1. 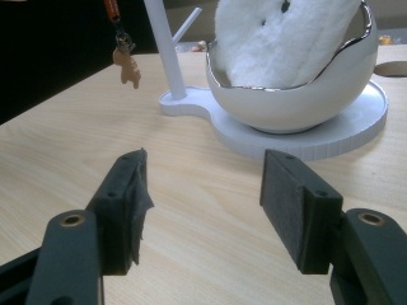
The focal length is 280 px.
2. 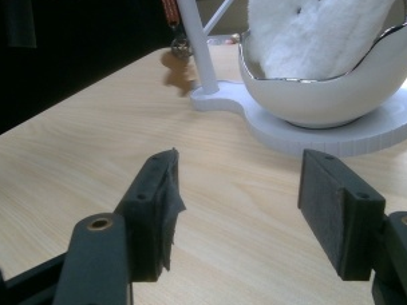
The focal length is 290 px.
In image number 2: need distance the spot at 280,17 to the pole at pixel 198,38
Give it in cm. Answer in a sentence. Taking depth into account, the spot at 280,17 and the pole at pixel 198,38 are 12.1 centimetres apart.
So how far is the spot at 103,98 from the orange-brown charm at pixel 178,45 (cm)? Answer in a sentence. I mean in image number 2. The actual distance between the spot at 103,98 and the orange-brown charm at pixel 178,45 is close to 22.1 centimetres.
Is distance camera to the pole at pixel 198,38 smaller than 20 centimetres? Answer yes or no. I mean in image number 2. no
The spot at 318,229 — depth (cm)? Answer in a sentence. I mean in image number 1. Along the camera's viewing axis, the spot at 318,229 is 7.6 centimetres out.
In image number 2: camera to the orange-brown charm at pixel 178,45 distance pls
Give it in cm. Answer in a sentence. The z-distance from the camera to the orange-brown charm at pixel 178,45 is 33.4 centimetres.
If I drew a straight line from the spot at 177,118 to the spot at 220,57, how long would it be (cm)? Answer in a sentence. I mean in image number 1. From the spot at 177,118 to the spot at 220,57 it is 11.3 centimetres.
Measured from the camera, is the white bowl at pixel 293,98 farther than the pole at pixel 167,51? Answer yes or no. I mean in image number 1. no
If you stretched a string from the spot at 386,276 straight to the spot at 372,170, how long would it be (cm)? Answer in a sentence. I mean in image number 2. distance from the spot at 386,276 to the spot at 372,170 is roughly 16.2 centimetres
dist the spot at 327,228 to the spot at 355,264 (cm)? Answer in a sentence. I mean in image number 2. The segment joining the spot at 327,228 and the spot at 355,264 has a length of 1.2 centimetres.
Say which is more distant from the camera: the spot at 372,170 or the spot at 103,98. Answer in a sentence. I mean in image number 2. Of the spot at 372,170 and the spot at 103,98, the camera is farther from the spot at 103,98.
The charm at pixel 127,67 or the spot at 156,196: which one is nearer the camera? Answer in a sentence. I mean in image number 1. For the charm at pixel 127,67 versus the spot at 156,196, closer to the camera is the spot at 156,196.
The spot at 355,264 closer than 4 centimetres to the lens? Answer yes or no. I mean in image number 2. no
